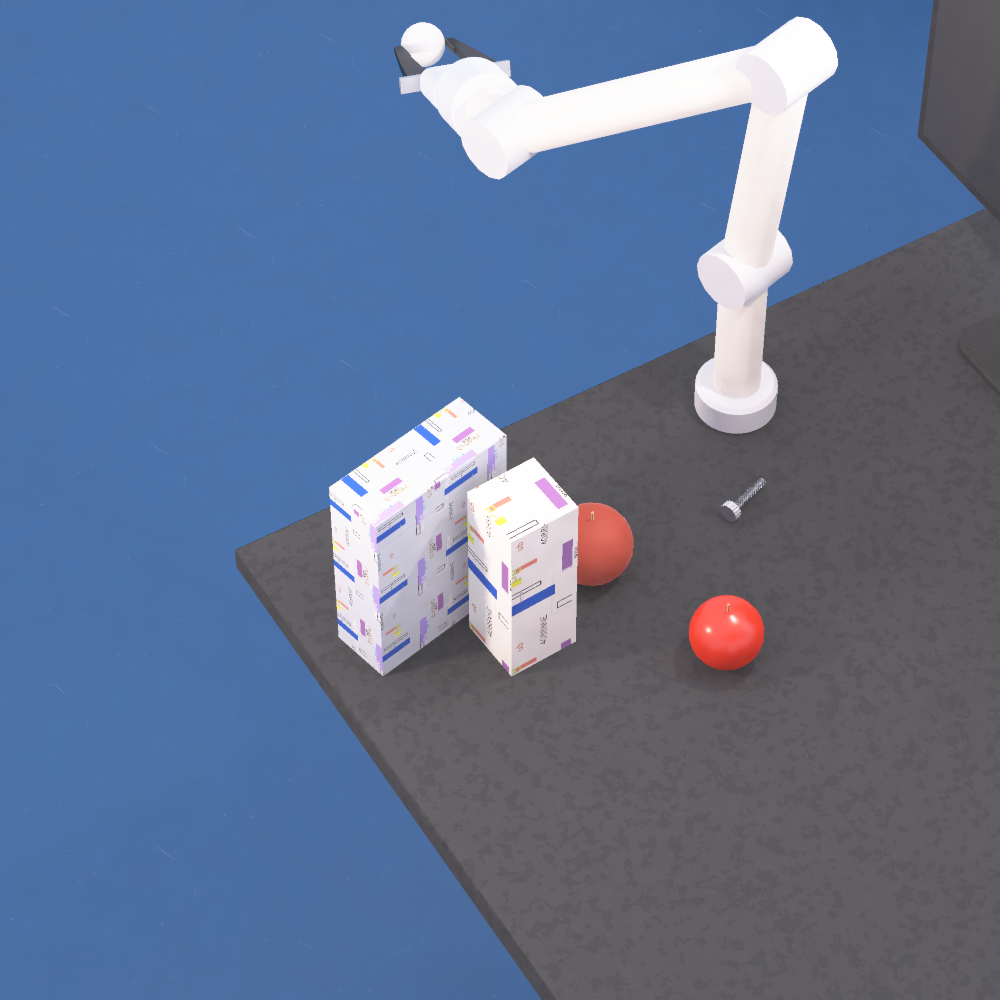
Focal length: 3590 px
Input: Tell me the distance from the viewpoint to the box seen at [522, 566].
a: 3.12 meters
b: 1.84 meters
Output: a: 3.12 meters
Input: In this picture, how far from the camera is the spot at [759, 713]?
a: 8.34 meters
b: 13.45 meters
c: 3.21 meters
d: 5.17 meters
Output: c: 3.21 meters
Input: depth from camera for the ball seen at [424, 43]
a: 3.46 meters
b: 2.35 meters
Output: a: 3.46 meters
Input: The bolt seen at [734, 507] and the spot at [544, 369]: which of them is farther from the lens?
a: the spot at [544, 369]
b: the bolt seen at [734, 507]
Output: a: the spot at [544, 369]
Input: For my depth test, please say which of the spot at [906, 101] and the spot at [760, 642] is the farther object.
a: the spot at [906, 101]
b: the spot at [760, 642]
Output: a: the spot at [906, 101]
